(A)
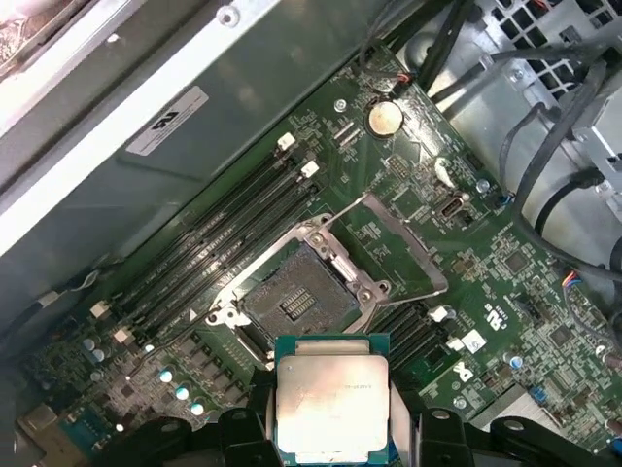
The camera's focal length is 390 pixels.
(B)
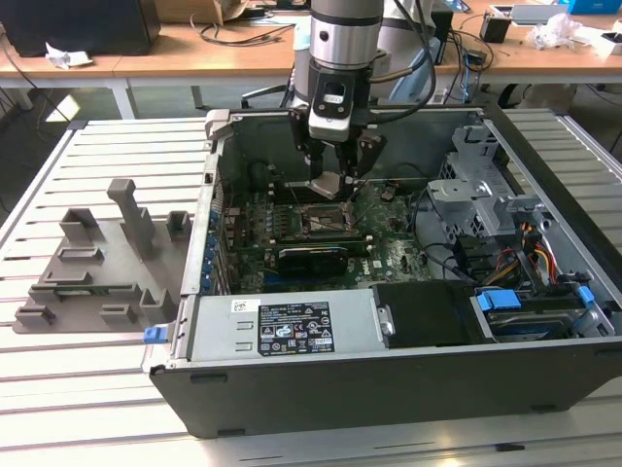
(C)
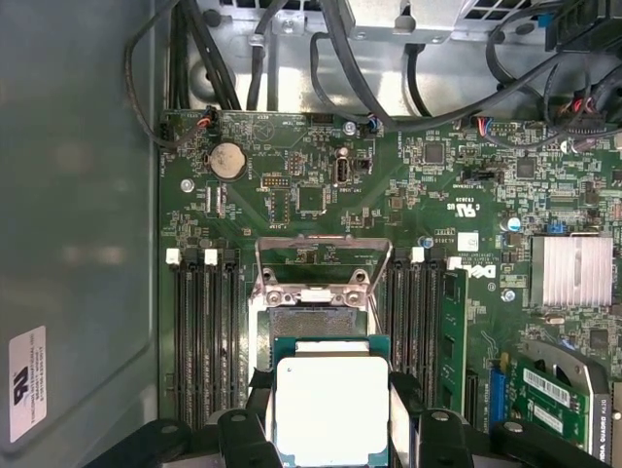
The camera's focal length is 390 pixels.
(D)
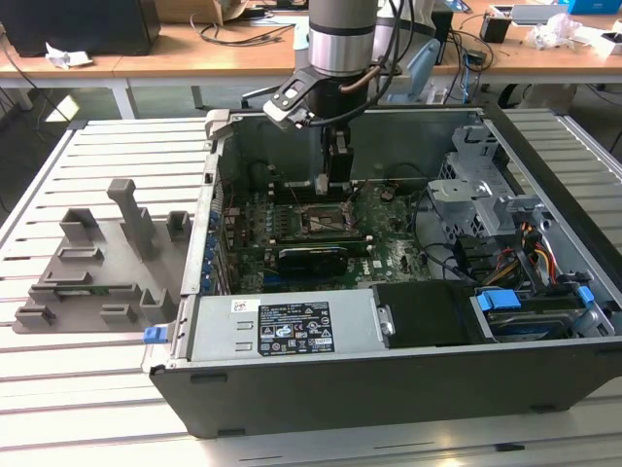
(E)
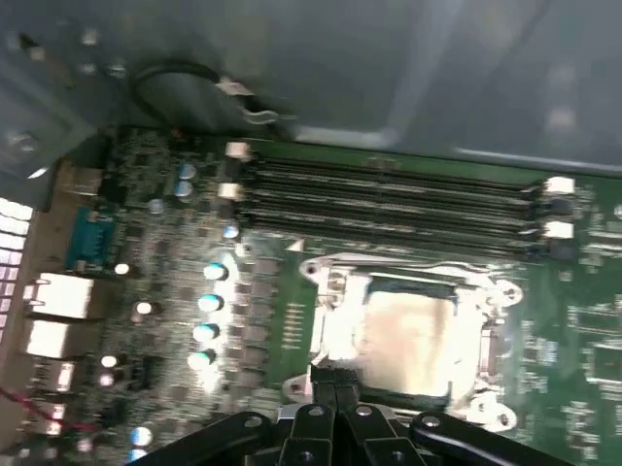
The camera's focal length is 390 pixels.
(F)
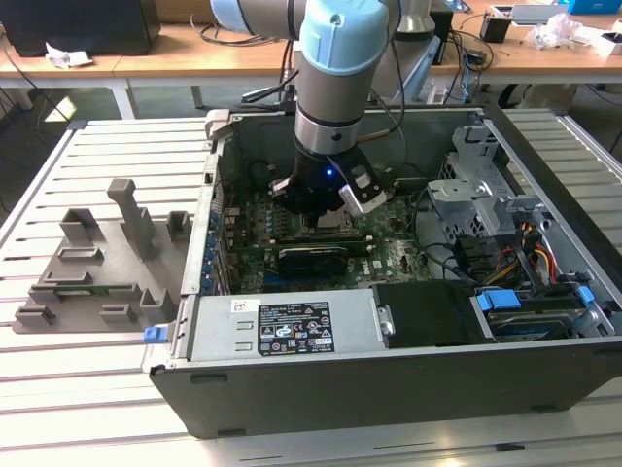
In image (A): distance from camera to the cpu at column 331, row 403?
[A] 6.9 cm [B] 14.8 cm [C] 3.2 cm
[B]
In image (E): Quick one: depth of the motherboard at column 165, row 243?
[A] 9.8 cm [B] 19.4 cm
[B]
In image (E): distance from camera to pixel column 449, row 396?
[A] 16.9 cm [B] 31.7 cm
[A]
